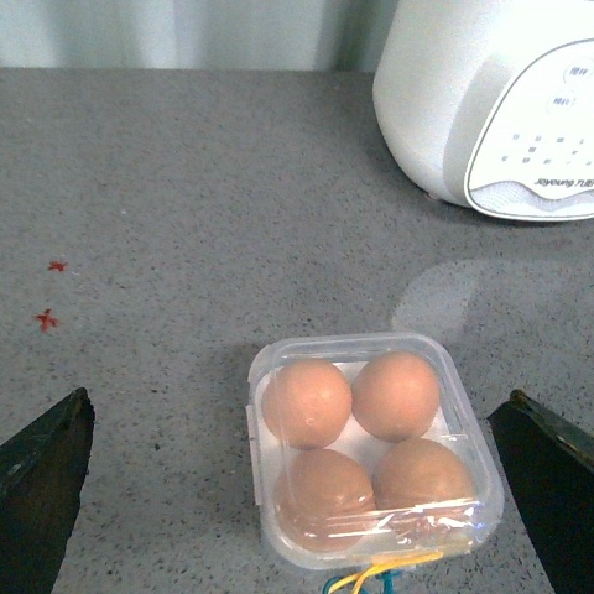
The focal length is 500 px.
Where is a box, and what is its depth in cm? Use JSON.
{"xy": [322, 526], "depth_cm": 19.1}
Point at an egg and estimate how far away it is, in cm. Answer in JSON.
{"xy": [306, 405], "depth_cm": 21.9}
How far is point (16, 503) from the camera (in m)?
0.071
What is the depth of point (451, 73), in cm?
33.1
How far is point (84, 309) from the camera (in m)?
0.314
